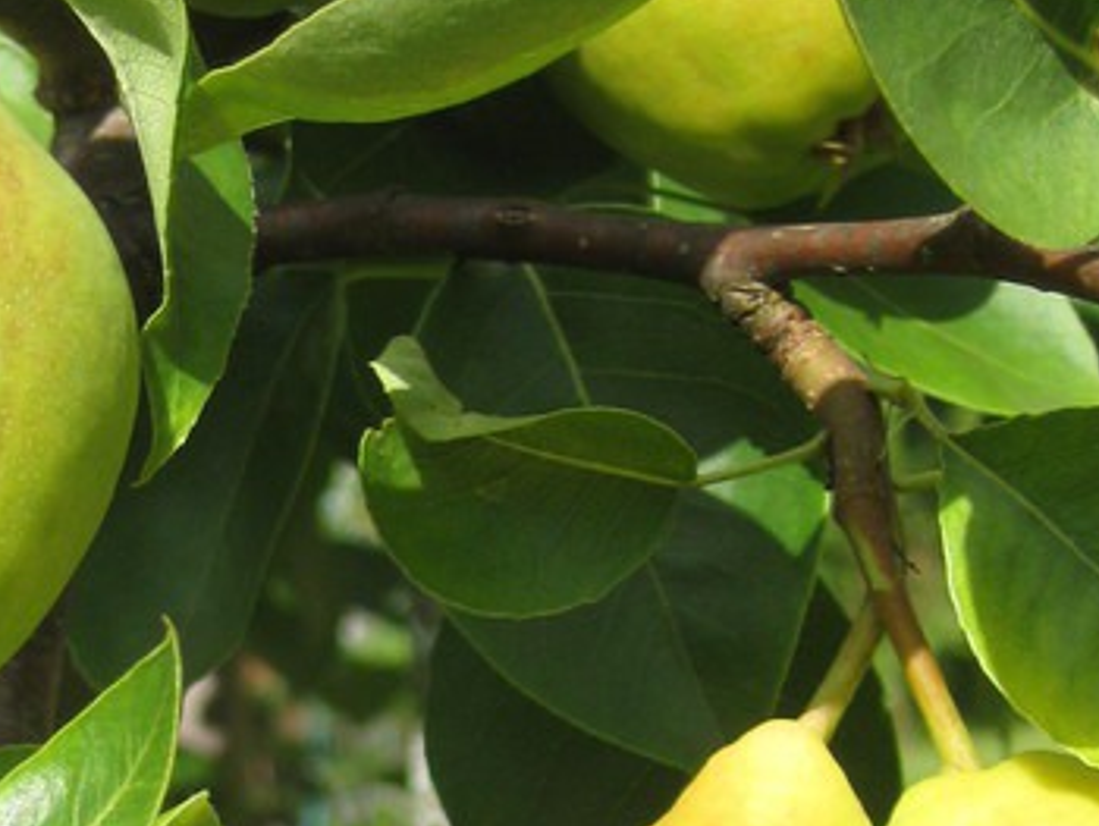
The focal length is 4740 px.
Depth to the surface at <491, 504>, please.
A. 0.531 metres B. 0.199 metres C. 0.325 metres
A
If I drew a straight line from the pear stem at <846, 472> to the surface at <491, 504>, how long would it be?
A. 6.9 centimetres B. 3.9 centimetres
B
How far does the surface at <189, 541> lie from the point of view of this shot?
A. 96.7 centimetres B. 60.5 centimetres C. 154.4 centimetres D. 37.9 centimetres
B
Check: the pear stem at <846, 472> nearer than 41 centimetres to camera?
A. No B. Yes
A
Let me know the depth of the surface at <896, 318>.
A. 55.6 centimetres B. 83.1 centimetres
A
